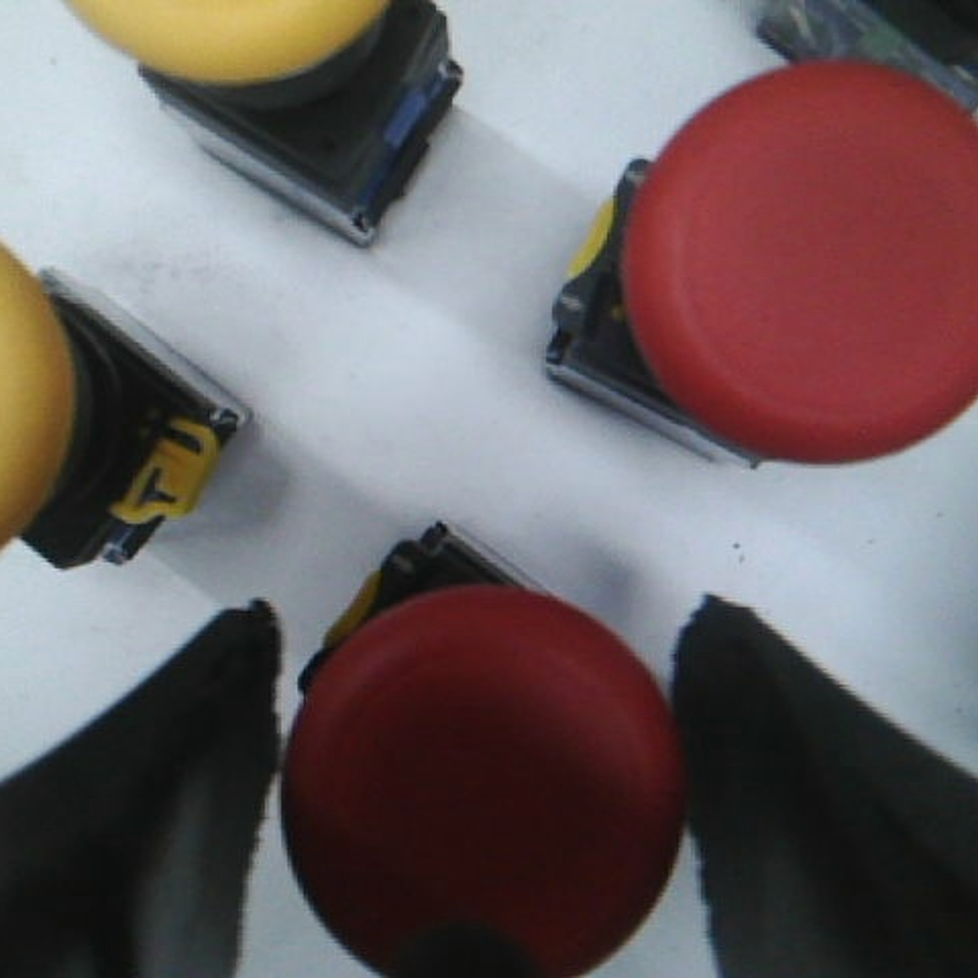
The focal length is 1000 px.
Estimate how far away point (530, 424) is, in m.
0.167
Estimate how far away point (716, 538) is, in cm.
16.8
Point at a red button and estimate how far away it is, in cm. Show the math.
Pixel: (828, 259)
Edges: (827, 64), (827, 461)
Span in the image = 461 - 64 = 397 px
Actual span ≈ 3.7 cm
Distance = focal length · actual span / span in the image = 1000 · 3.7 / 397 = 9.3 cm
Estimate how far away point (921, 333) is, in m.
0.093
